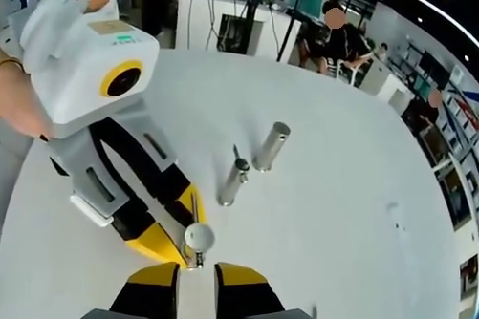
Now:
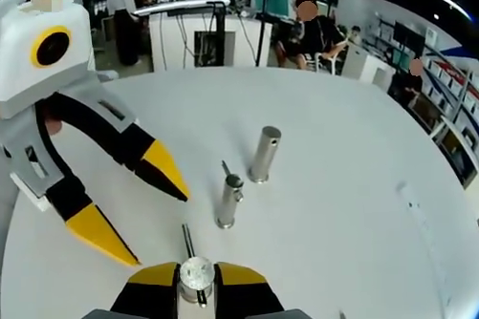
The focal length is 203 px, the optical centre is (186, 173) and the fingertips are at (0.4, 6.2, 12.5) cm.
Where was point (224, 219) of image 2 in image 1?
[225, 197]
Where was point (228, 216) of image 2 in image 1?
[229, 195]
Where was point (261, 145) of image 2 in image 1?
[270, 138]
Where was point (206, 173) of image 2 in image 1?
[213, 153]
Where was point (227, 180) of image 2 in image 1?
[236, 162]
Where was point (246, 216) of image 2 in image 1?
[245, 198]
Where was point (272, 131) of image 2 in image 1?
[282, 127]
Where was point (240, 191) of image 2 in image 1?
[245, 174]
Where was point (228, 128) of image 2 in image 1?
[241, 116]
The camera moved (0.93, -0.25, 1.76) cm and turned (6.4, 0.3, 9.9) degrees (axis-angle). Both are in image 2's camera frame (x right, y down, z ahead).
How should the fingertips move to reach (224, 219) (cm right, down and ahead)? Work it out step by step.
In image 1: (225, 197)
Lens distortion: small
Corrected for the turn = (225, 197) rotated by (-6.4, -0.3, -9.9) degrees = (230, 213)
Parallax in x = 230 − 224 = 6 px, too small to triangulate
Depth by eye ≈ 17.6 cm
Right of the camera ≈ 3.4 cm
Down from the camera ≈ 4.1 cm
From the fingertips = (right, down, depth) − fingertips = (3.4, 4.1, 17.6) − (0.4, 6.2, 12.5) = (3.0, -2.1, 5.1) cm
Between the fingers? no
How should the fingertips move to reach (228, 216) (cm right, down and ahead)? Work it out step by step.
In image 1: (229, 195)
Lens distortion: small
Corrected for the turn = (229, 195) rotated by (-6.4, -0.3, -9.9) degrees = (234, 210)
Parallax in x = 234 − 228 = 6 px, too small to triangulate
Depth by eye ≈ 17.0 cm
Right of the camera = (x − centre x) × depth / focal length = (228 − 186) × 17.0 / 203 = 3.5 cm
Down from the camera = (y − centre y) × depth / focal length = (216 − 173) × 17.0 / 203 = 3.6 cm
From the fingertips = (right, down, depth) − fingertips = (3.5, 3.6, 17.0) − (0.4, 6.2, 12.5) = (3.1, -2.6, 4.5) cm
Between the fingers? no
